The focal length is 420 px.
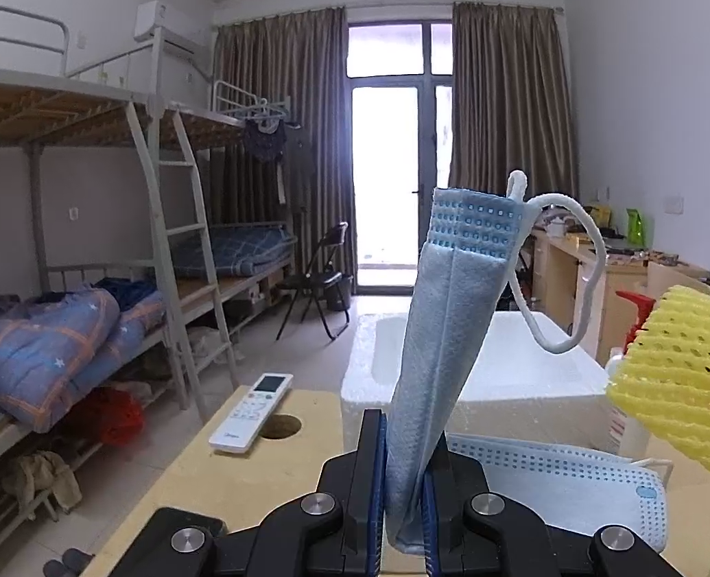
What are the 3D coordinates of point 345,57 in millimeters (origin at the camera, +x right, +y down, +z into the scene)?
(-131, -2075, 3396)

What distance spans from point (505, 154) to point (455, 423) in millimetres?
3509

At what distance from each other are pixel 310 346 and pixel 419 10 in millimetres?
3082

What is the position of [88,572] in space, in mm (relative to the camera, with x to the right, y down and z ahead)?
(-236, 233, 245)

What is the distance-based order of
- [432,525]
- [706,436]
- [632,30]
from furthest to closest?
[632,30]
[706,436]
[432,525]

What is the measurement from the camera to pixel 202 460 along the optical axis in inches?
16.68

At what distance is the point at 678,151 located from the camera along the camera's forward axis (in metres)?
1.583

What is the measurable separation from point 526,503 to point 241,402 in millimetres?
467

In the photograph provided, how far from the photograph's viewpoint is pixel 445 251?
0.259 ft

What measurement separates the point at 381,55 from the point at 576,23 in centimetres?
178.7

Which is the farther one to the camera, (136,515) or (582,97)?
(582,97)

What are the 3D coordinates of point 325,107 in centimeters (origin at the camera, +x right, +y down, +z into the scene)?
(-28.6, -159.7, 349.3)

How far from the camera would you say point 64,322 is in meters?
1.141

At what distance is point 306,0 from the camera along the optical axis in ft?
10.914

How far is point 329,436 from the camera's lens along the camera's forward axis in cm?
47.2

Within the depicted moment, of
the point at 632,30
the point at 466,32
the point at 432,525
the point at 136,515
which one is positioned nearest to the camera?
the point at 432,525

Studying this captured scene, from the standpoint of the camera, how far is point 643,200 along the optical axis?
6.589ft

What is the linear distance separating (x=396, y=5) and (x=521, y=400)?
4056mm

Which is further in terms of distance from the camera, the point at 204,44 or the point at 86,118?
the point at 204,44

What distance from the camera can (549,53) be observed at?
3.009m

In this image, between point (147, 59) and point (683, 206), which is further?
point (147, 59)

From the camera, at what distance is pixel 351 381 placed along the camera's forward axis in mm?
259

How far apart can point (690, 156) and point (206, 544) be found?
2.235m
